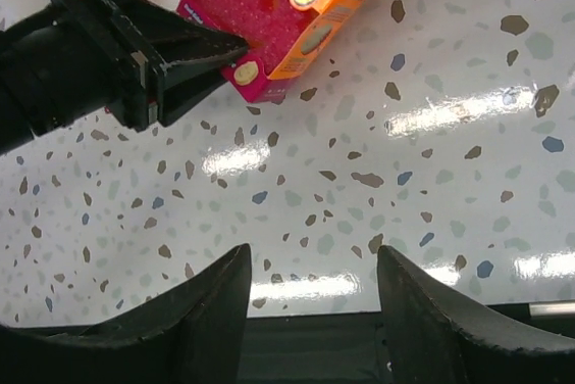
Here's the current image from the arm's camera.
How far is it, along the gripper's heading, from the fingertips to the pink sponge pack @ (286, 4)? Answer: Depth-wise, along the approach, the pink sponge pack @ (286, 4) lies in front of the fingers by 20.3 cm.
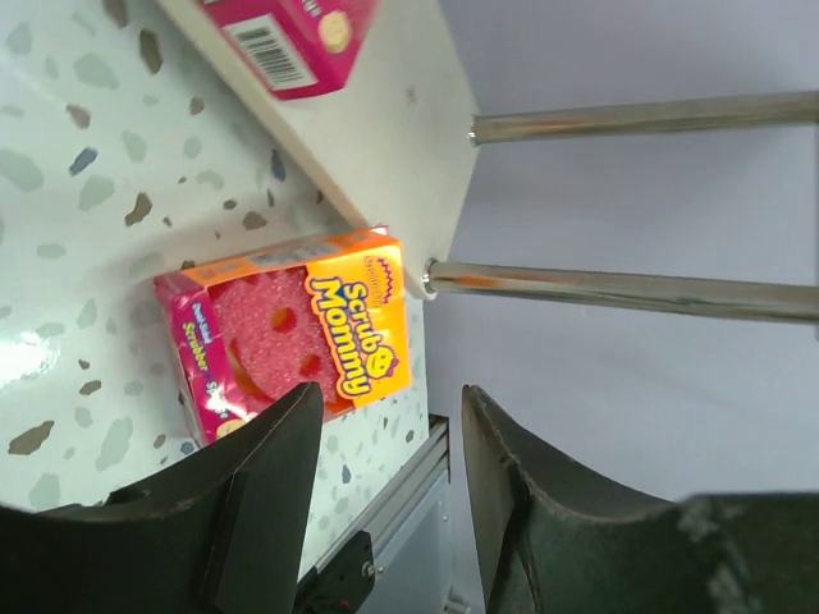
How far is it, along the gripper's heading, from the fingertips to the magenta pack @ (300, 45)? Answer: Depth-wise, along the approach, the magenta pack @ (300, 45) lies in front of the fingers by 14.3 cm.
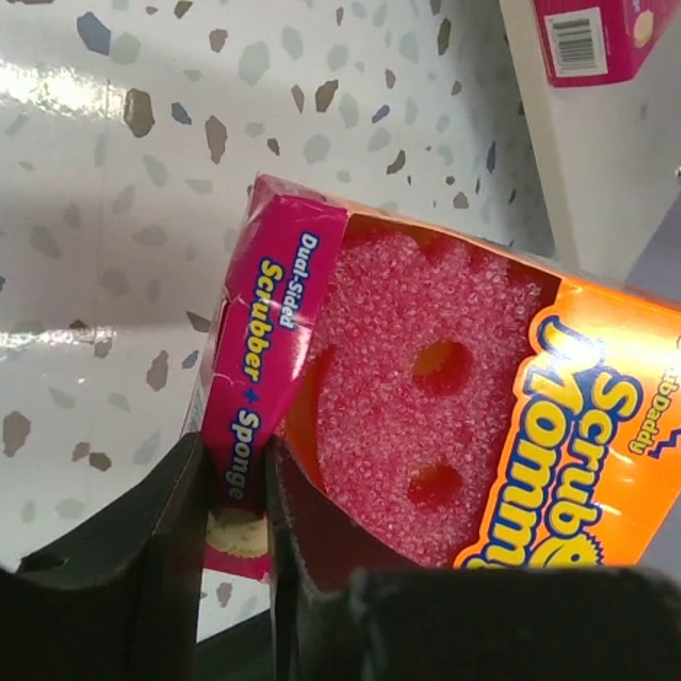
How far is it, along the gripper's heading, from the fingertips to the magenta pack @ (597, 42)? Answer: Depth-wise, along the approach, the magenta pack @ (597, 42) lies in front of the fingers by 21.9 cm.
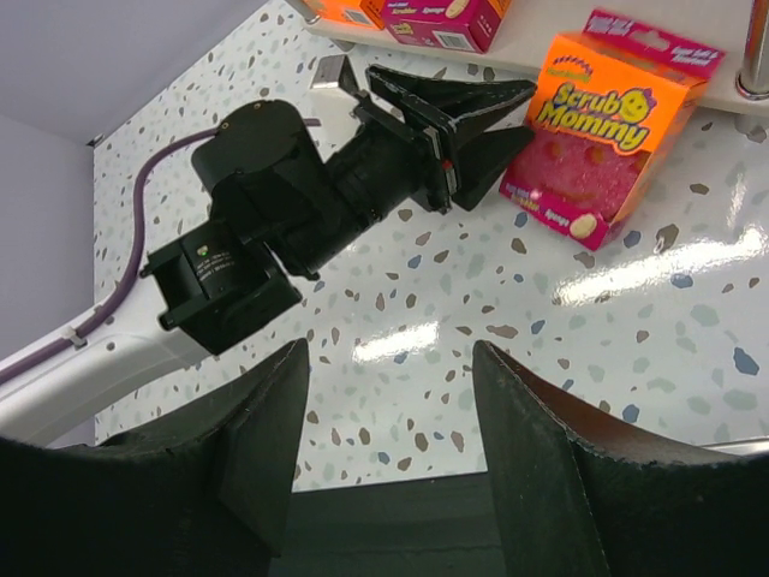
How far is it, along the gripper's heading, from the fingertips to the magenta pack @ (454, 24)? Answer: Depth-wise, along the approach, the magenta pack @ (454, 24) lies in front of the fingers by 34.8 cm.
